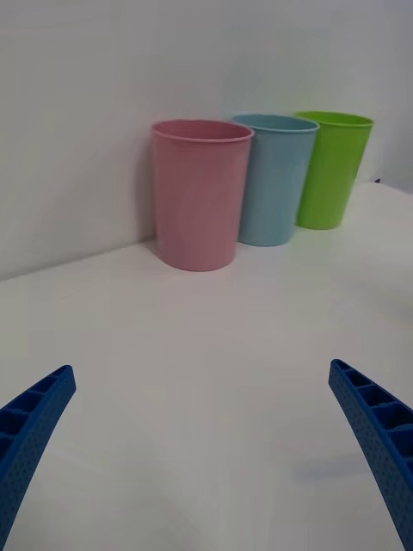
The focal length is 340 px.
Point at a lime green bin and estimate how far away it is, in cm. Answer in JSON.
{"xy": [339, 148], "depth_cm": 65.6}
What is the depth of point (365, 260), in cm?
64.9
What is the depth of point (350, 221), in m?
0.796
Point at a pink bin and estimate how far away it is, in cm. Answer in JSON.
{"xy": [200, 181], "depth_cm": 50.1}
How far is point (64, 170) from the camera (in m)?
0.533
